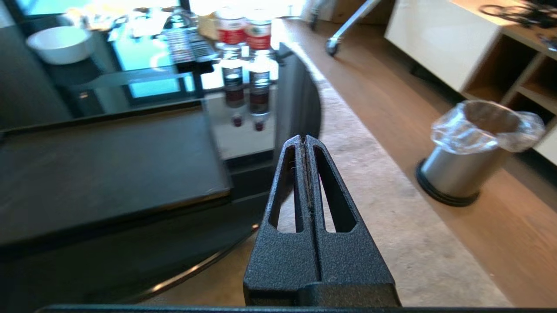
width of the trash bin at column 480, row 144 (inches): 9.0
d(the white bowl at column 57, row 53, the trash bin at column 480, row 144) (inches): 42.2
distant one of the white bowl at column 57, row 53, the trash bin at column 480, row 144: trash bin
